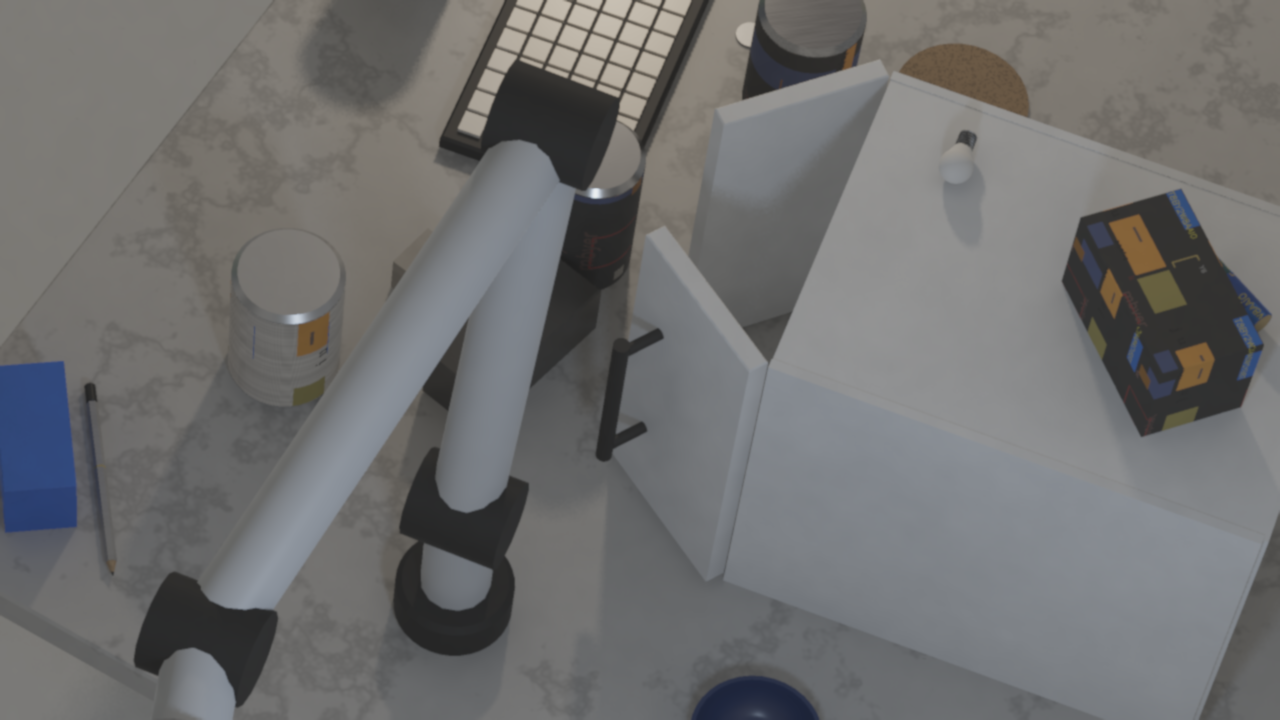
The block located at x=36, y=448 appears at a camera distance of 10.4 feet.
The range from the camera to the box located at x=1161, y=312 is 9.7 feet.
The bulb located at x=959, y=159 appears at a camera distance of 10.1 feet.
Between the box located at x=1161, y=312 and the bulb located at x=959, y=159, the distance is 0.6 feet.
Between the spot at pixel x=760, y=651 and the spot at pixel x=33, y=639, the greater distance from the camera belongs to the spot at pixel x=33, y=639.
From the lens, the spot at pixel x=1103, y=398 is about 9.9 feet away.
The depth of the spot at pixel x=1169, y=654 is 10.2 feet.
